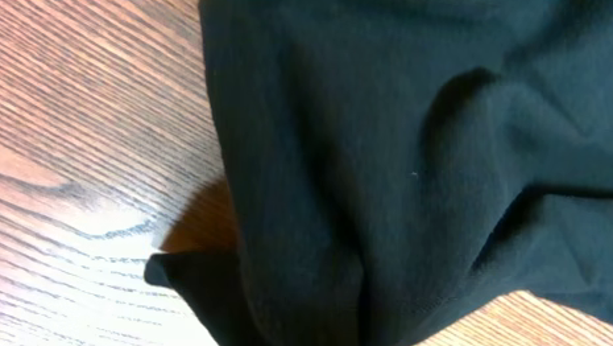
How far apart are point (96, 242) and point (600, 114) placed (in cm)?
25.9

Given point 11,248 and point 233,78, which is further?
point 11,248

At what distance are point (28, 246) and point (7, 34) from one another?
96 mm

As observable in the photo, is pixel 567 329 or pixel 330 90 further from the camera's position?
pixel 567 329

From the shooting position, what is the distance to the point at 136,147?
0.203 meters

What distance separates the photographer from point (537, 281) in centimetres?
22.4

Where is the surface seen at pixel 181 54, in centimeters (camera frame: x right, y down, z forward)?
(-5.4, -5.1, 19.4)

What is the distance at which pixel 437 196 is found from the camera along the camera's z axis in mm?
203

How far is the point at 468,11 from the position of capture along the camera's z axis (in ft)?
0.638

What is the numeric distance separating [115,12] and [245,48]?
0.057m

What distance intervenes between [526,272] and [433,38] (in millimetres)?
131

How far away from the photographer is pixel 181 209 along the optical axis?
0.212 m

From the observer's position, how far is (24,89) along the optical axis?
19.3 centimetres

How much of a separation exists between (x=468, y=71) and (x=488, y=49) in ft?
0.046

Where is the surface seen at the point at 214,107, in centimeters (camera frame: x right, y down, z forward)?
(-3.9, -2.8, 19.0)

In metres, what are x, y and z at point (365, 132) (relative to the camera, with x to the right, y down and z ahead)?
(0.027, -0.018, 0.196)

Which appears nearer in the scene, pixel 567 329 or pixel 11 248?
pixel 11 248

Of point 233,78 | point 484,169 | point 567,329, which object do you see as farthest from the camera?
point 567,329

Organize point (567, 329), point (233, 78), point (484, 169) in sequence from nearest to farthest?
point (233, 78)
point (484, 169)
point (567, 329)

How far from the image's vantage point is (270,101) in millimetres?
188

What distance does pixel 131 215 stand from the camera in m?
0.211

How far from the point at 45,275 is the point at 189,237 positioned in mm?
73

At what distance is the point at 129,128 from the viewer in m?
0.201
